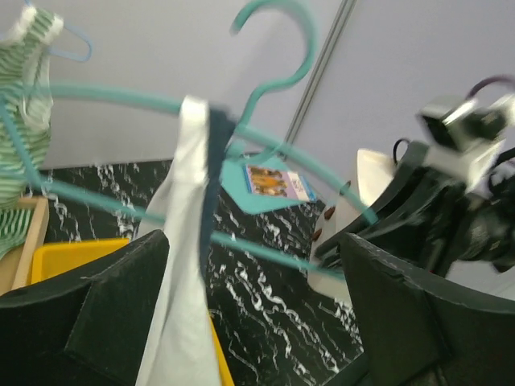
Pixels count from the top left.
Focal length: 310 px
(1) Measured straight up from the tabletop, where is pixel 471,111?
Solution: 49.4 cm
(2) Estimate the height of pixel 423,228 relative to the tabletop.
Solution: 40.6 cm
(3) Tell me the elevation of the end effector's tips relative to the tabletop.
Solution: 42.9 cm
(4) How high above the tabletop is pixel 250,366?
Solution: 0.0 cm
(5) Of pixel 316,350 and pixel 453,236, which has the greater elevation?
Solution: Pixel 453,236
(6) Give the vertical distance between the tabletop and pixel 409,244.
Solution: 38.8 cm
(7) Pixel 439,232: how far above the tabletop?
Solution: 40.9 cm
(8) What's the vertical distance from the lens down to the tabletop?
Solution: 52.9 cm
